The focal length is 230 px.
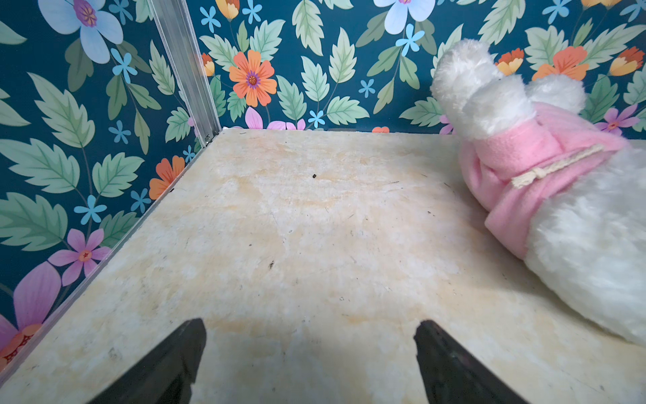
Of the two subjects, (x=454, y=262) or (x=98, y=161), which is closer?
(x=454, y=262)

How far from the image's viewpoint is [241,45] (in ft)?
1.200

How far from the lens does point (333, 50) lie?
1.157 ft

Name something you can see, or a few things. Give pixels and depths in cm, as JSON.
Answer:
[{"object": "white plush bunny", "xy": [545, 182], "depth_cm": 17.4}]

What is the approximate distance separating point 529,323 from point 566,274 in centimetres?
4.5

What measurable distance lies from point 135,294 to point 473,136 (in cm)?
34.5

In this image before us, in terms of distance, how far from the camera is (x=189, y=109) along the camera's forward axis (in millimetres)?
409

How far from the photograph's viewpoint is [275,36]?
0.349 metres

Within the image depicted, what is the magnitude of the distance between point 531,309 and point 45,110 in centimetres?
48.6

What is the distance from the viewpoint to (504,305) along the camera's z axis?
183 millimetres

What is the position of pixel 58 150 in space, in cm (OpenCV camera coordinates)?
(-27.8, -5.4, 24.5)

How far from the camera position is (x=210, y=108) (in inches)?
16.51

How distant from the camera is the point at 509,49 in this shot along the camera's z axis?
328 mm

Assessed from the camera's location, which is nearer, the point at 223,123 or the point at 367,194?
the point at 367,194

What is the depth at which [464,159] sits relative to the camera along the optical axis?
256 mm

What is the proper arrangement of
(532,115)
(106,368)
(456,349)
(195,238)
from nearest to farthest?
(456,349), (106,368), (532,115), (195,238)

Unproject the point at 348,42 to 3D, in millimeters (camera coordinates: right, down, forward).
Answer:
(55, -229, 344)

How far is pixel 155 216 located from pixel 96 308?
0.110 meters
